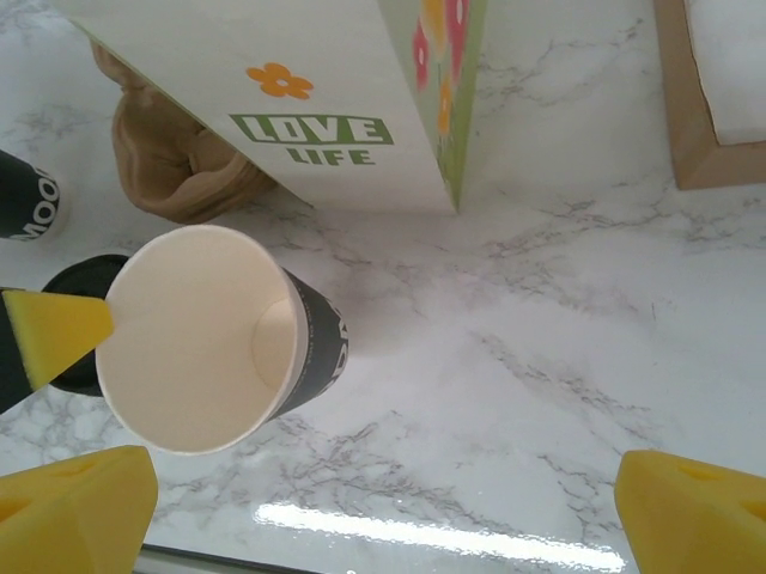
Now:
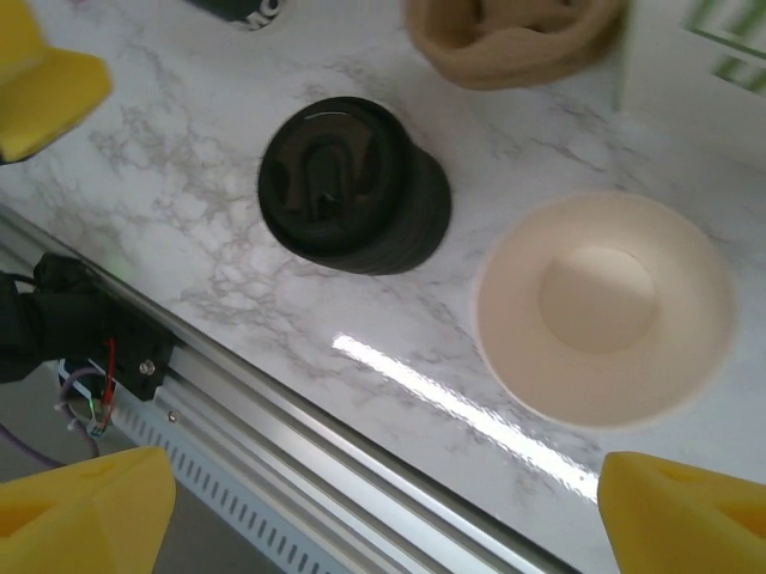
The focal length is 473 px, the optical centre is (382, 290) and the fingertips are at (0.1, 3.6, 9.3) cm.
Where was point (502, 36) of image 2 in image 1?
[190, 180]
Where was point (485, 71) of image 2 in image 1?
[191, 207]
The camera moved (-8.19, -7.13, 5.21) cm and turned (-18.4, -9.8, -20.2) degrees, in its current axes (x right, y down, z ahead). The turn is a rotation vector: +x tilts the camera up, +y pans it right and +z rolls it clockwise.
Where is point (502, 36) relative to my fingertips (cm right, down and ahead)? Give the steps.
Match in image 1: (190, 180)
Lens distortion: small
Corrected for the turn = (190, 180) rotated by (18.4, 9.8, 20.2) degrees = (338, -42)
Disparity in x = 338 - 502 = -164 px
Pixels from centre = 338 - 382 = -44 px
Depth = (focal length * move right - pixels from centre * move ahead) / disparity = (473 * (-8.19) - (-44) * 5.21) / (-164) = (-3873.87 - (-229.24)) / (-164) = -3644.63 / (-164) = 22.2 cm
Right of the camera ~ 5.7 cm
Down from the camera ~ -12.1 cm
Offset = (right, down, depth) - fingertips = (5.7, -12.1, 22.2) - (0.1, 3.6, 9.3) = (5.6, -15.7, 12.9) cm
Between the fingers? no
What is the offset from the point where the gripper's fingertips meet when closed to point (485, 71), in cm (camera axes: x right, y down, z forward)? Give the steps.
Match in image 1: (191, 207)
Lens distortion: small
Corrected for the turn = (191, 207) rotated by (18.4, 9.8, 20.2) degrees = (331, -9)
Disparity in x = 331 - 485 = -154 px
Pixels from centre = 331 - 382 = -51 px
Depth = (focal length * move right - pixels from centre * move ahead) / disparity = (473 * (-8.19) - (-51) * 5.21) / (-154) = (-3873.87 - (-265.71)) / (-154) = -3608.16 / (-154) = 23.4 cm
Right of the camera ~ 5.1 cm
Down from the camera ~ -11.0 cm
Offset = (right, down, depth) - fingertips = (5.1, -11.0, 23.4) - (0.1, 3.6, 9.3) = (5.0, -14.6, 14.1) cm
Between the fingers? no
